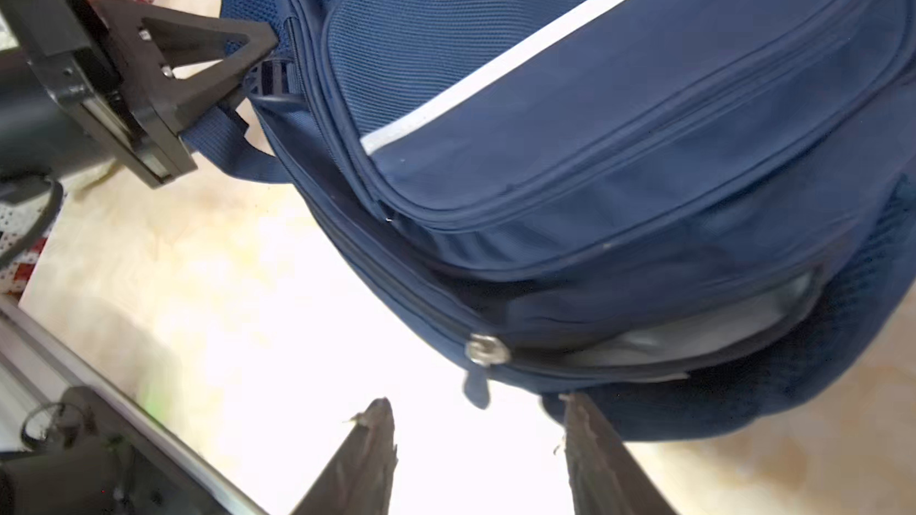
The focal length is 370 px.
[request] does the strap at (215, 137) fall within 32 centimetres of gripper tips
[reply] yes
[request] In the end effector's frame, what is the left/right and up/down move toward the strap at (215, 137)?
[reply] left 146 millimetres; up 33 millimetres
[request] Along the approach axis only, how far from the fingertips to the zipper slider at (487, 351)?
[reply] 33 millimetres
